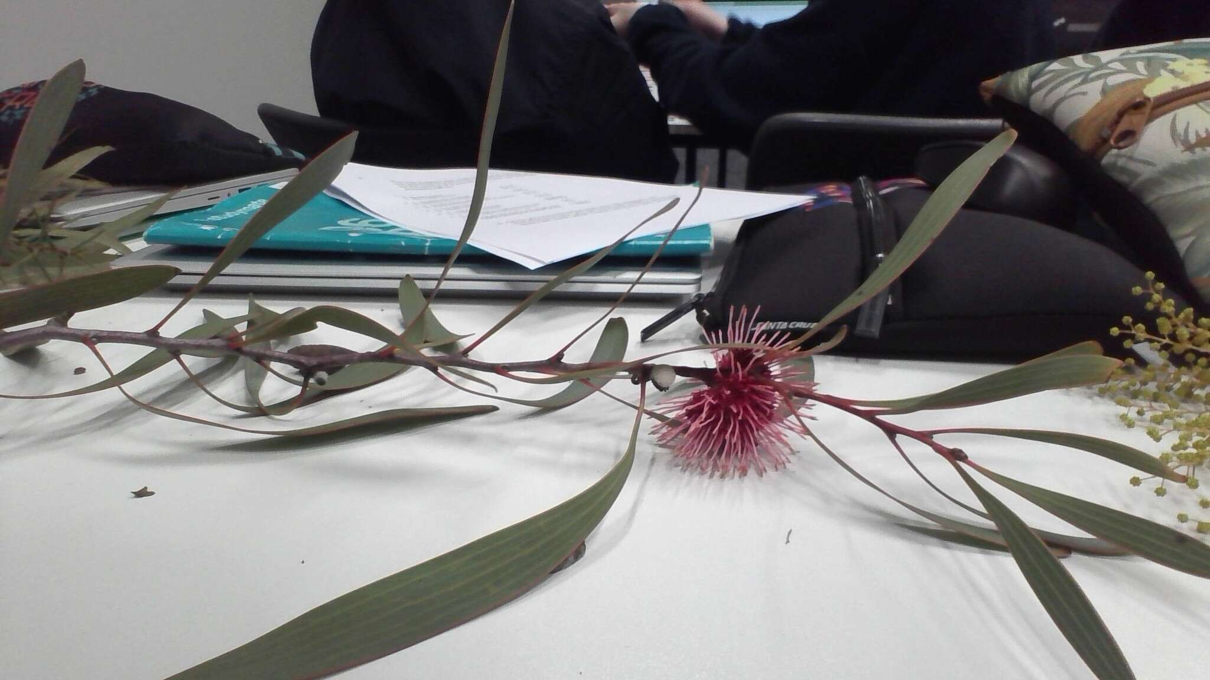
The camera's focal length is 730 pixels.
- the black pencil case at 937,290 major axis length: 231 mm
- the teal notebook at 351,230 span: 300 mm
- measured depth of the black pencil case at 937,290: 312 mm
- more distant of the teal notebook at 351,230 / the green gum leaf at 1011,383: the teal notebook
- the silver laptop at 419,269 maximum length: 312 mm
